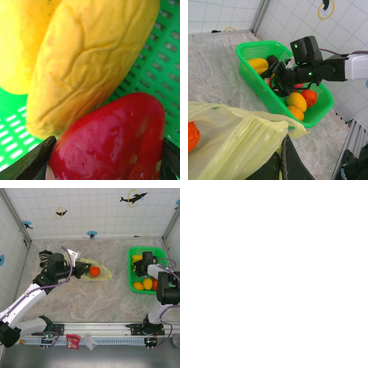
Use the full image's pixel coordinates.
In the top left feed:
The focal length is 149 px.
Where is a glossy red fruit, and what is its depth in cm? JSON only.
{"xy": [112, 134], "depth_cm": 6.6}
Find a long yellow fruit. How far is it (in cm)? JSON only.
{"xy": [90, 62], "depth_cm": 6.5}
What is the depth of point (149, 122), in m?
0.074
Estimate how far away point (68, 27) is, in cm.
6.1
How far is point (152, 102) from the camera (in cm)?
7.8
